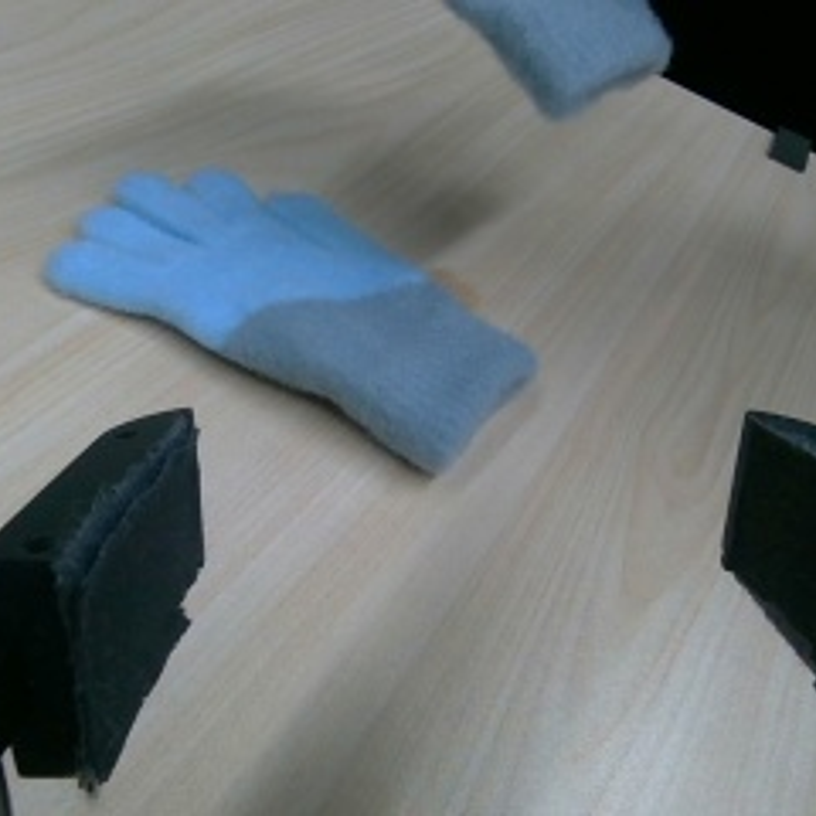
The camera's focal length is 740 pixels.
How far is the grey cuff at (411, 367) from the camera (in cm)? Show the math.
Actual size ~ 5.9 cm
Opposite edges: (301, 303), (492, 414)
Size in the image = sqrt((492 - 301)**2 + (414 - 303)**2) = 221 px
Distance from the camera = focal length * actual size / size in the image = 740 * 5.9 / 221 = 19.8 cm
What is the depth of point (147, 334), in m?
0.197
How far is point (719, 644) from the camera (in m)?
0.177
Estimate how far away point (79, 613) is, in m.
0.064
